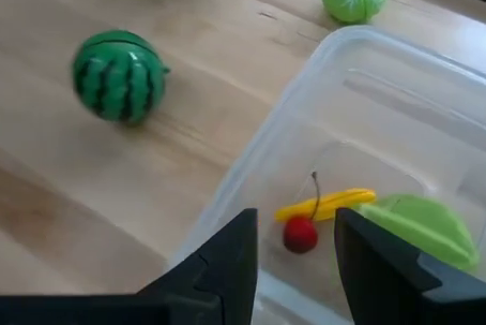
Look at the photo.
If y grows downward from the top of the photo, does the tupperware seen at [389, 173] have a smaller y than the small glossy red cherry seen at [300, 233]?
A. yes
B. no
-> A
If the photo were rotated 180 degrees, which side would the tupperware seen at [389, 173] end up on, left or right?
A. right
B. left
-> B
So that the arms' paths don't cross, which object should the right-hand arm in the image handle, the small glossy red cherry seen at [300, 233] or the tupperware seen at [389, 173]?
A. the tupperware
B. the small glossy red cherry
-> A
